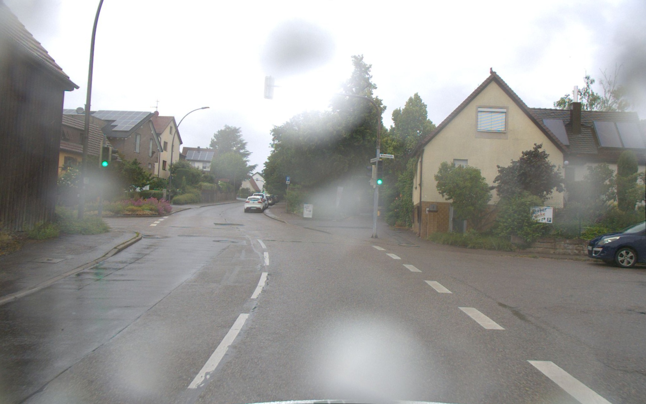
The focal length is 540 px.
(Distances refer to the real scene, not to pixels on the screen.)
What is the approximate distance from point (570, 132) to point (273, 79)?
18583 millimetres

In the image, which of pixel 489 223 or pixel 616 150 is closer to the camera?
pixel 489 223

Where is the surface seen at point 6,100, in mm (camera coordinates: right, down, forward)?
(-8211, -2378, 13867)

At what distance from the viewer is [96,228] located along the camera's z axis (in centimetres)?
1745

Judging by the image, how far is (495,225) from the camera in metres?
23.7

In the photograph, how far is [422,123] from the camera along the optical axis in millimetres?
61290

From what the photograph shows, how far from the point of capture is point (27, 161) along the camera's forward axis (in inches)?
600

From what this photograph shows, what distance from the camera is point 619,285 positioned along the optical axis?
1193 centimetres

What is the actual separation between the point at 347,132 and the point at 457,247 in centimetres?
2220

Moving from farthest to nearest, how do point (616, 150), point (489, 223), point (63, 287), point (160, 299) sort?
point (616, 150) > point (489, 223) > point (63, 287) > point (160, 299)

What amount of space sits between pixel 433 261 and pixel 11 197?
1161cm

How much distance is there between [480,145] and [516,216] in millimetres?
6049

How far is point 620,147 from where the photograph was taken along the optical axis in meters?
31.3

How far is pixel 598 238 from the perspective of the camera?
1830cm

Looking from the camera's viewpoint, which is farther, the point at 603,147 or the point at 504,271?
the point at 603,147

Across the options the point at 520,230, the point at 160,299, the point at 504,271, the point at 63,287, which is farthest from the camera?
the point at 520,230

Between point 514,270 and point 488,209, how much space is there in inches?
504

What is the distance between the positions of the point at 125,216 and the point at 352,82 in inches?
827

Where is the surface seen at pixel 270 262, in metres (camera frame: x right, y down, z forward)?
(-1.41, 1.47, 13.23)

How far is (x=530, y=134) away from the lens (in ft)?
87.4

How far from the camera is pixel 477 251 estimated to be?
20754mm

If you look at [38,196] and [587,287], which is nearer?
[587,287]

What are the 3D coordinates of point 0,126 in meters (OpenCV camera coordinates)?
(-8.20, -1.72, 13.60)
